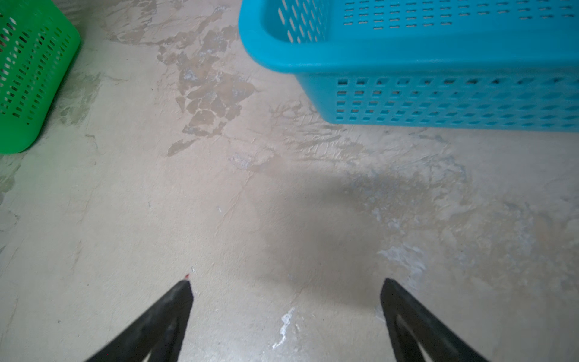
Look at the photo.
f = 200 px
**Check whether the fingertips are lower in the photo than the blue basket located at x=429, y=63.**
Yes.

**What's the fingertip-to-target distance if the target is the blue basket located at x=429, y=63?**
It's 0.108 m.

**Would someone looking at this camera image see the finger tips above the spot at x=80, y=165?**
No.

